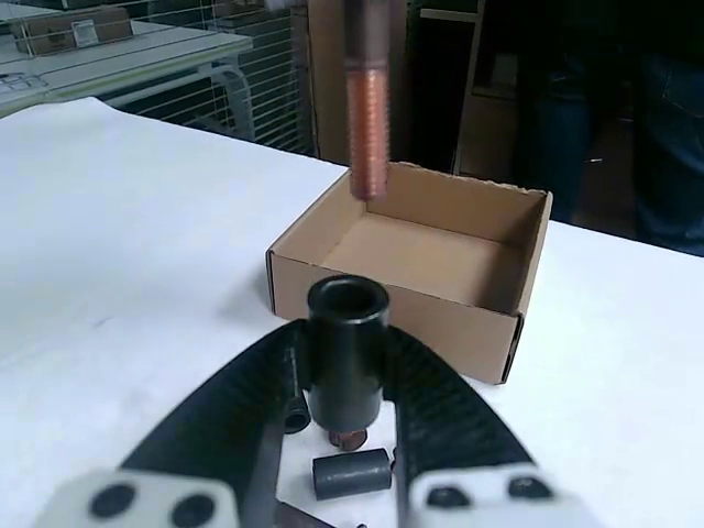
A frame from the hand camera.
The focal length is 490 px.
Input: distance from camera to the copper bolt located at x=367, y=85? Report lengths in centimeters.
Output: 11.1
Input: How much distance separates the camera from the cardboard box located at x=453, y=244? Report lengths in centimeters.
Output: 40.6
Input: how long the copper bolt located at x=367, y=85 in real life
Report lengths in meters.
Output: 0.029
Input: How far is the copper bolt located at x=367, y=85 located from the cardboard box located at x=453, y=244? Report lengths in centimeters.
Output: 30.5
